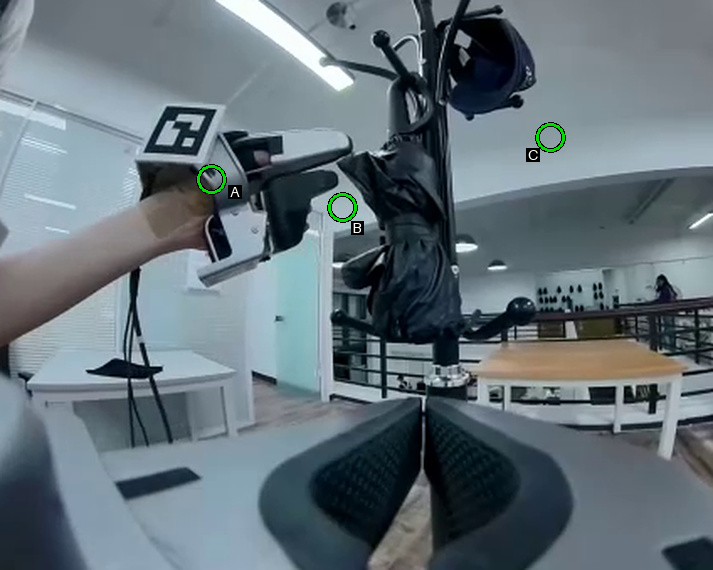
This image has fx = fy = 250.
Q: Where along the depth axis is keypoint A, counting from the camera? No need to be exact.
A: 0.2m.
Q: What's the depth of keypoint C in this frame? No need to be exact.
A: 1.8m.
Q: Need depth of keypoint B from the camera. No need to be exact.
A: 3.5m.
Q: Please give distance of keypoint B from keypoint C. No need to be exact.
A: 2.7m.
